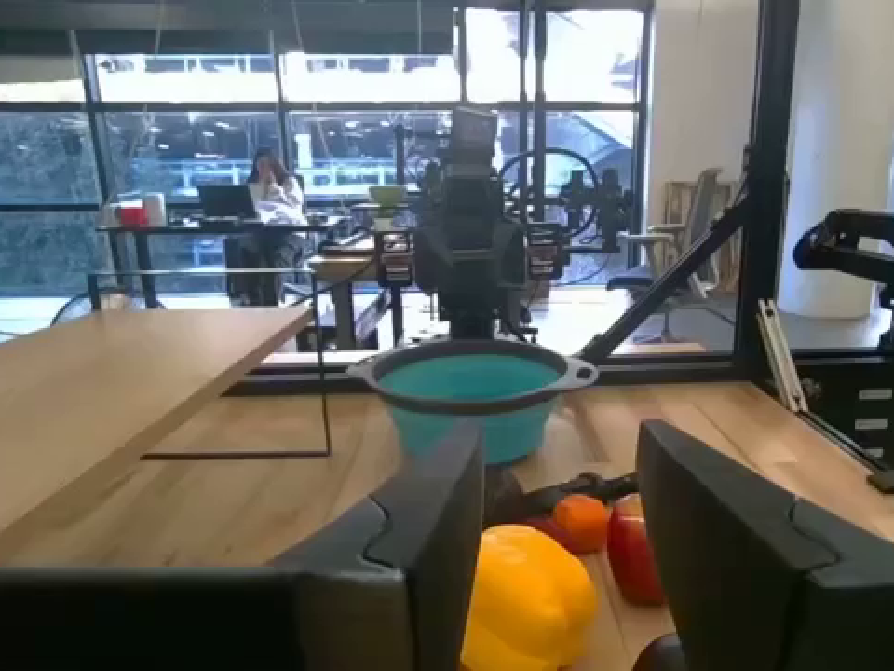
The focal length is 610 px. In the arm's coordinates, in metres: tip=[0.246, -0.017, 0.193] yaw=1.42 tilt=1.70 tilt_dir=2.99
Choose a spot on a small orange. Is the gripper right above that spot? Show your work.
Small orange: at (580, 511)
Going straight down, the gripper lands: below the image
Error right in the image ≈ 0.030 m
Error up in the image ≈ 0.281 m
Image right, in the arm's axes = (cos(yaw), sin(yaw)) = (cos(1.42), sin(1.42)) = (0.150, 0.989)
Image up, in the arm's axes = (-sin(yaw), cos(yaw)) = (-0.989, 0.150)
Move = error right × image right + error up × image up = 0.030 × (0.150, 0.989) + 0.281 × (-0.989, 0.150) = (-0.273, 0.072) m
New position = tip + move = (0.246, -0.017) + (-0.273, 0.072) = (-0.027, 0.055) m
Distance to move = √((-0.273)² + 0.072²) = 0.282 m
Lined up (within 0.02 m)? 0.282 ≥ 0.02, so no
